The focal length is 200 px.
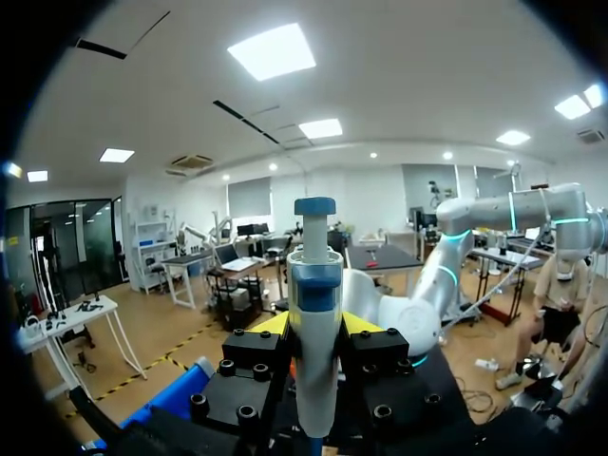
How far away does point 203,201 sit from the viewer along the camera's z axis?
17.038ft

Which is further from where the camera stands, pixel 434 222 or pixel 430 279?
pixel 434 222

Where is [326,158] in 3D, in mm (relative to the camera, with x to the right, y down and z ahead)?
(286, -1786, 4297)

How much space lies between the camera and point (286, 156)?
3.87 meters

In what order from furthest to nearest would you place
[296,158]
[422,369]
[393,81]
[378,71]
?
[296,158]
[393,81]
[378,71]
[422,369]

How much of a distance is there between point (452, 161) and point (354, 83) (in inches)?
161.72

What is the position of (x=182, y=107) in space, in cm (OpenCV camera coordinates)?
(-149.3, -148.3, 158.2)

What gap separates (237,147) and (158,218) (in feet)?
8.45

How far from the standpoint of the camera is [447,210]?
465mm

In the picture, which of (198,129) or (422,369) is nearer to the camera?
(422,369)

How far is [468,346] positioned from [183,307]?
3.78m

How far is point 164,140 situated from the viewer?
217.3 centimetres

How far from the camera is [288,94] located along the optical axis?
72.16 inches

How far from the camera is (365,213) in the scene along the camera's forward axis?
508.4 centimetres

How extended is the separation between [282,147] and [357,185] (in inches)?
90.21

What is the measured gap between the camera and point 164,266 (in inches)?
129.04

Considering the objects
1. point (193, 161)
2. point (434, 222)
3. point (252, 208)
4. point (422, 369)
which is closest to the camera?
point (422, 369)

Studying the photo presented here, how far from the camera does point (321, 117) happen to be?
2483mm

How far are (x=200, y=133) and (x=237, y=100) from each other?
99.8 cm

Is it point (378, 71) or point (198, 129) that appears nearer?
point (378, 71)

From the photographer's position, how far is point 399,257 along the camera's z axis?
1.99m

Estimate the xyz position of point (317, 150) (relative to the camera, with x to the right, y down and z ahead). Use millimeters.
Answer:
(81, -1701, 3694)

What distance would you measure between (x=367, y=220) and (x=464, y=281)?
9.507ft
